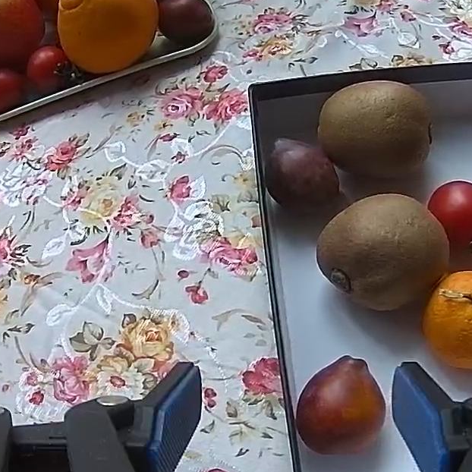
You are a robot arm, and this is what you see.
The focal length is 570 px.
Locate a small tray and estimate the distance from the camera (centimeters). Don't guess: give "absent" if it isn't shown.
x=161, y=48, 37cm
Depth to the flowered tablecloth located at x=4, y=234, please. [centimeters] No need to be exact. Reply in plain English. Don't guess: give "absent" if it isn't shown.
About 30cm.
